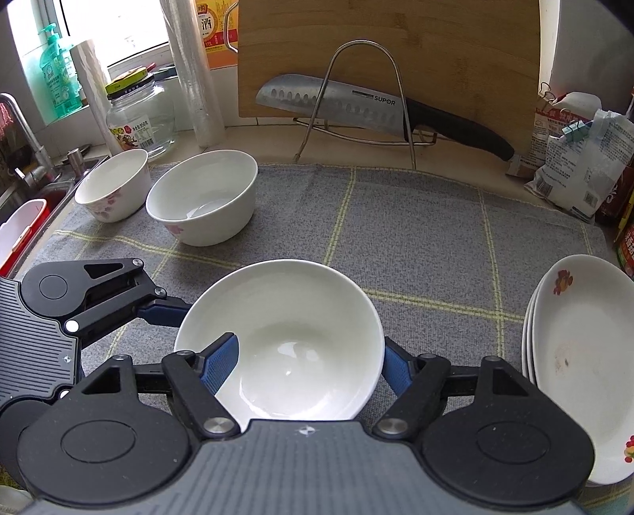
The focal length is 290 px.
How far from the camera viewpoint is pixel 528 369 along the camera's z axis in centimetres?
13.3

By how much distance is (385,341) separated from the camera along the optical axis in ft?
0.42

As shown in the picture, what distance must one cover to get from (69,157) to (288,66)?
45.9 centimetres

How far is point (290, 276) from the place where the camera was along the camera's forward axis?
0.17 meters

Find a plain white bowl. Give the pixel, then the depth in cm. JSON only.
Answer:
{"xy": [285, 317], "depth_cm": 17.3}

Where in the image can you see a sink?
[24,198]

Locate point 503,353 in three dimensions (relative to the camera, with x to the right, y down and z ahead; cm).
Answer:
(14.4, 6.1, 17.6)

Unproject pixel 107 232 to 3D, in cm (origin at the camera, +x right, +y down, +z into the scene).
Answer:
(-24.5, -4.8, 30.1)

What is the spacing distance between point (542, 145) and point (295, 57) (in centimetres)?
31.8

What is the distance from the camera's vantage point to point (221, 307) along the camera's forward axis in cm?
16.2

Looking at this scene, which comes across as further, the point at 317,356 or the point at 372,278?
the point at 372,278

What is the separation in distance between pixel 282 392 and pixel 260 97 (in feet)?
1.03

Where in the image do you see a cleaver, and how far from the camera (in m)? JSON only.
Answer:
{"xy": [341, 105], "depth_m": 0.283}

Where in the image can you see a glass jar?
(139, 115)

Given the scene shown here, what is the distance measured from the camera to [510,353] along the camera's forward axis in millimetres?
175

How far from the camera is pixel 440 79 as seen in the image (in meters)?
0.24

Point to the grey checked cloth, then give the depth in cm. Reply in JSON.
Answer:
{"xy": [416, 238], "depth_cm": 25.0}

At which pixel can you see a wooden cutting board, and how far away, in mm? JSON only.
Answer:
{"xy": [396, 52], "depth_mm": 236}

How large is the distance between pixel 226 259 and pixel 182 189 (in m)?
0.10

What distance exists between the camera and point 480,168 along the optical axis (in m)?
0.31

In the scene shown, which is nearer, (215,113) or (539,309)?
(539,309)

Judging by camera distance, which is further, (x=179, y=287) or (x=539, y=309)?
(x=179, y=287)

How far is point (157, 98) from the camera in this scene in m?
0.35
